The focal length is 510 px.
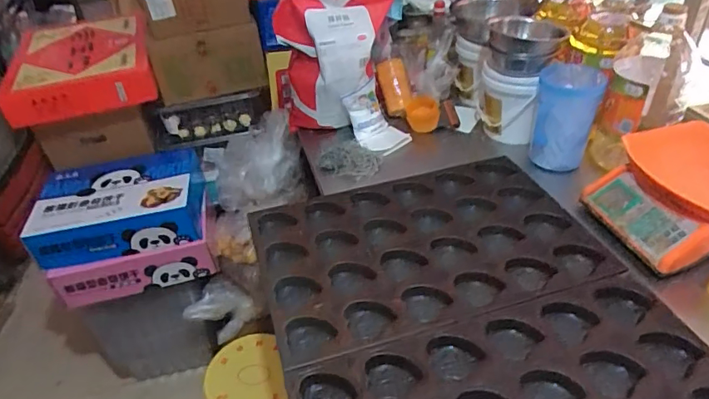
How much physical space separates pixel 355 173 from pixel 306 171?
0.349 metres

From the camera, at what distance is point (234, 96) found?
1.502m

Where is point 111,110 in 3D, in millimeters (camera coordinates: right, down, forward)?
(-672, -248, 1419)

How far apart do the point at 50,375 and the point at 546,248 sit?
1785mm

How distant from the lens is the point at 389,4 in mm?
1292

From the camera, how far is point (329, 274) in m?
0.914

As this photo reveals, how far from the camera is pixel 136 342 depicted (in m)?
1.818

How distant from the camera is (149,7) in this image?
1494mm

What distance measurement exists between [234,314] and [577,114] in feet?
3.519

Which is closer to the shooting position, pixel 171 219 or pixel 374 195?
pixel 374 195

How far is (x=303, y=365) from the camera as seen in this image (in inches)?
30.14

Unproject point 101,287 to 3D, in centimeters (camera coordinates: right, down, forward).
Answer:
(-67.1, 23.3, 135.7)

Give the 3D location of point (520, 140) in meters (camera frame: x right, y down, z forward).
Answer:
(0.405, -0.143, 1.249)

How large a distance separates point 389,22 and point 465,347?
0.921 meters

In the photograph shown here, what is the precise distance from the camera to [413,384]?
2.434ft

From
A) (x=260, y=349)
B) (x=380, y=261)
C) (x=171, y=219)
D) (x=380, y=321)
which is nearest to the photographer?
(x=380, y=321)

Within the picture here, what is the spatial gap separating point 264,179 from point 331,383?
0.738 m

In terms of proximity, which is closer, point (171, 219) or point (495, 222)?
point (495, 222)

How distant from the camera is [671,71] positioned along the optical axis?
111.0 cm

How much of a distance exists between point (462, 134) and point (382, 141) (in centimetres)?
21.0

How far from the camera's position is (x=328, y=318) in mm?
830

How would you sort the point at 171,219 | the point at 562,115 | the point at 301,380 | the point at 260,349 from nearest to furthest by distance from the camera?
1. the point at 301,380
2. the point at 562,115
3. the point at 171,219
4. the point at 260,349
